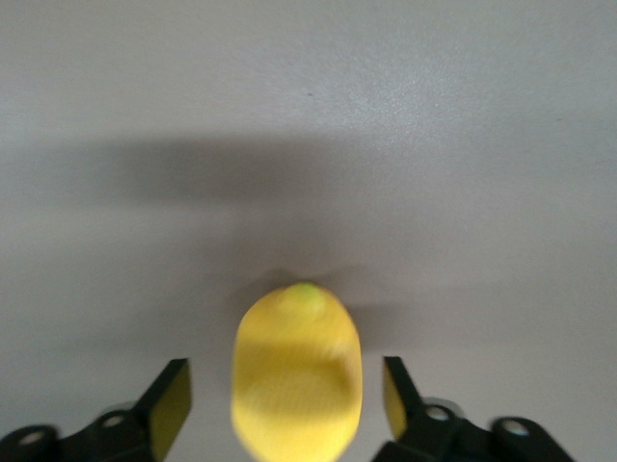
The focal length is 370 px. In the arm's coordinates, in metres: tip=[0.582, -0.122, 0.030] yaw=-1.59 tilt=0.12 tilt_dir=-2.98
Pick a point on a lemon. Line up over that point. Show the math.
Lemon: at (297, 371)
Spot straight below the gripper: (286, 368)
Gap right in the picture ≈ 0.005 m
Gap up in the picture ≈ 0.003 m
Picture right, in the arm's axes = (cos(yaw), sin(yaw)) = (cos(-1.59), sin(-1.59)) = (-0.019, -1.000)
Picture up, in the arm's axes = (-sin(yaw), cos(yaw)) = (1.000, -0.019)
Move = gap right × picture right + gap up × picture up = 0.005 × (-0.019, -1.000) + 0.003 × (1.000, -0.019) = (0.003, -0.005) m
New position = tip + move = (0.582, -0.122) + (0.003, -0.005) = (0.585, -0.127) m
Distance to move = √(0.003² + (-0.005)²) = 0.006 m
Lined up to begin with (within 0.02 m)? 0.006 < 0.02, so yes
